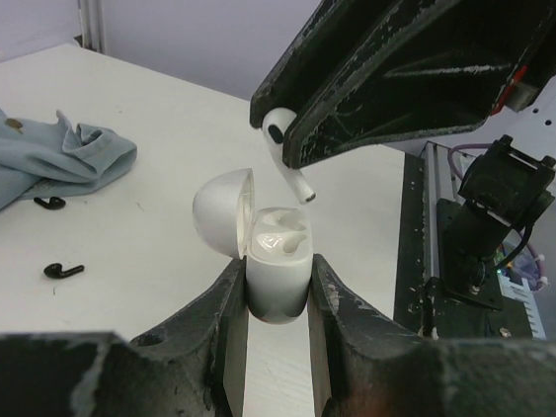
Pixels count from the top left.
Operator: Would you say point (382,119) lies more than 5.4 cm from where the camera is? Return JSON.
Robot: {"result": true}
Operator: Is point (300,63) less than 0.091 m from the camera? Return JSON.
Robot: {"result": false}
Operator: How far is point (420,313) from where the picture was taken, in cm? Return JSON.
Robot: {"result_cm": 42.2}
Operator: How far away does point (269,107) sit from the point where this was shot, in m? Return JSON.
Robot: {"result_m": 0.122}
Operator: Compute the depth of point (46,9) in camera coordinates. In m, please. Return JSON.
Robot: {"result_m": 0.712}
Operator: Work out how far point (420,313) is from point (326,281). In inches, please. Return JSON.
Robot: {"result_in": 13.9}
